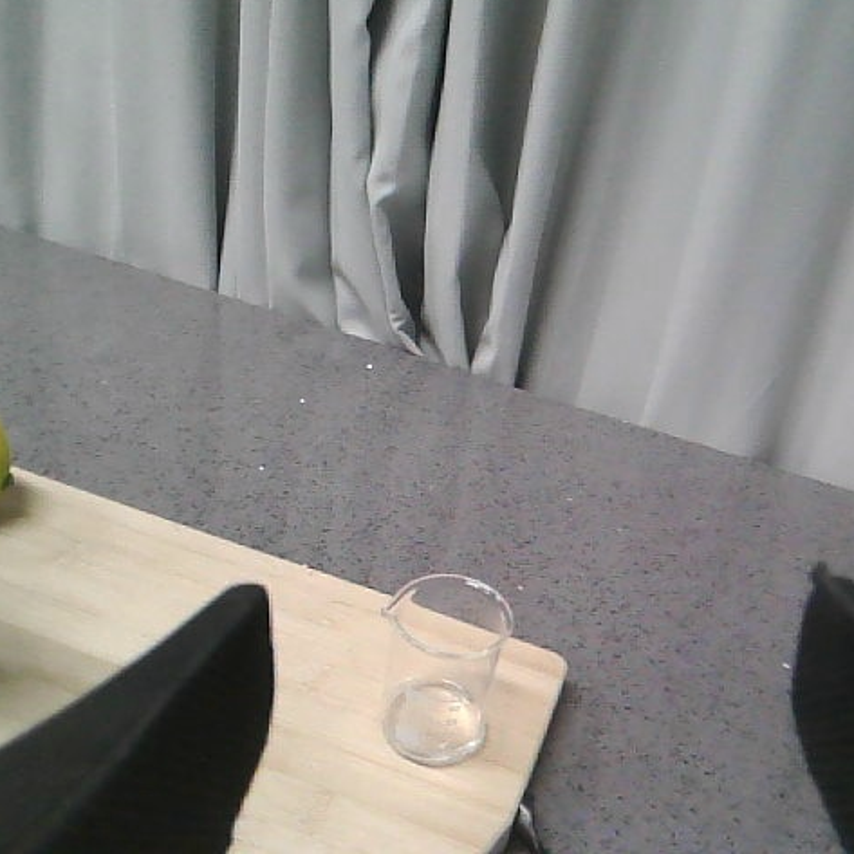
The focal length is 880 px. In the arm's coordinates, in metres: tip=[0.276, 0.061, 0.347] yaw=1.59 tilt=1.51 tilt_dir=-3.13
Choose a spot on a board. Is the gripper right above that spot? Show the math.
Board: at (318, 719)
Going straight down, the gripper lands: below the image
Error right in the image ≈ -0.062 m
Error up in the image ≈ 0.192 m
Image right, in the arm's axes = (cos(yaw), sin(yaw)) = (cos(1.59), sin(1.59)) = (-0.019, 1.000)
Image up, in the arm's axes = (-sin(yaw), cos(yaw)) = (-1.000, -0.019)
Move = error right · image right + error up · image up = -0.062 · (-0.019, 1.000) + 0.192 · (-1.000, -0.019) = (-0.191, -0.066) m
Goal = tip + move = (0.276, 0.061) + (-0.191, -0.066) = (0.085, -0.005) m
Length of the move = √((-0.191)² + (-0.066)²) = 0.202 m
Lined up (within 0.02 m)? 0.202 ≥ 0.02, so no
